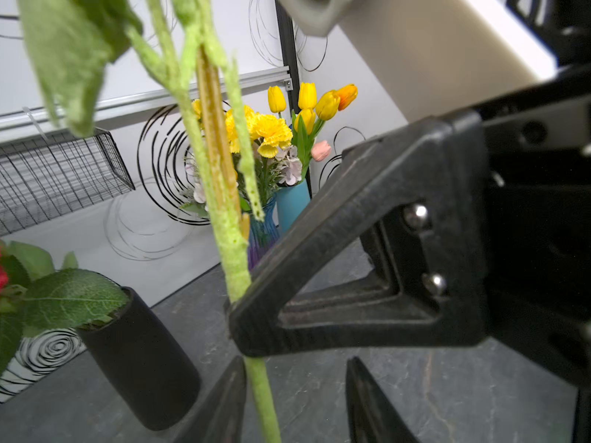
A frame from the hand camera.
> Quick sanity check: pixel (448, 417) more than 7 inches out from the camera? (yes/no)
yes
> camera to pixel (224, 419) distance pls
2.6 inches
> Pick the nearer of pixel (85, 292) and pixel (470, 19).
pixel (470, 19)
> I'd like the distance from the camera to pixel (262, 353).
3.1 inches
